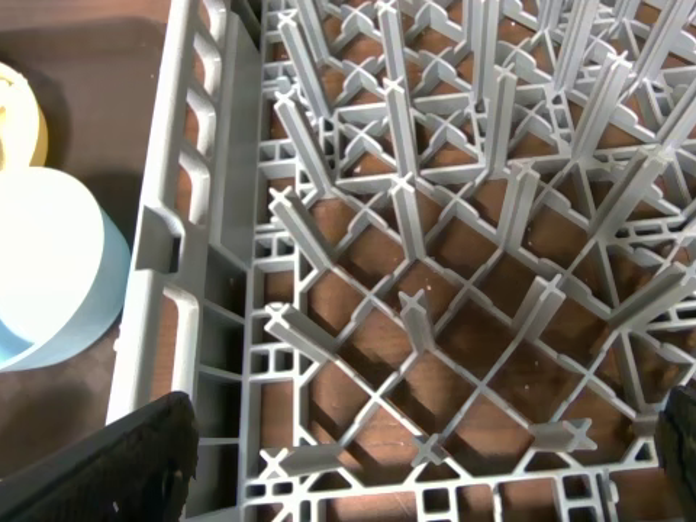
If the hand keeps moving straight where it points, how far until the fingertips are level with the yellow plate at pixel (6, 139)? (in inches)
About 10.4 inches.
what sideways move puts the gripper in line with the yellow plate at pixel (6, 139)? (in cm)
Left 29.6 centimeters.
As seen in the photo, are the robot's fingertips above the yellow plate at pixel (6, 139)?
No.
